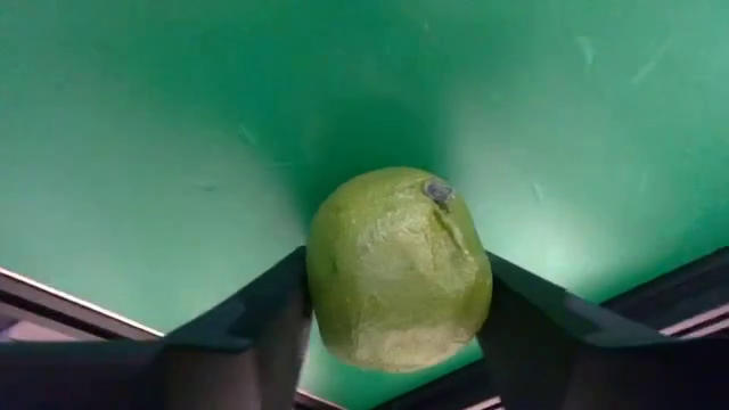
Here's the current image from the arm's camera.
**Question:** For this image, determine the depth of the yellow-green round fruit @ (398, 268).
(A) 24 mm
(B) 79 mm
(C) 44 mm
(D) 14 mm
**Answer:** B

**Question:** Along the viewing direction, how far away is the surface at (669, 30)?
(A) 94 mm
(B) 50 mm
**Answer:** A

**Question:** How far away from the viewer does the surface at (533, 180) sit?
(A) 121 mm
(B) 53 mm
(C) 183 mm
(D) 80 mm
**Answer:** A

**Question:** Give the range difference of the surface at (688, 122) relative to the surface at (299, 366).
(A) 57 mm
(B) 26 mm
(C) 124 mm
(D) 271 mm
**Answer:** B

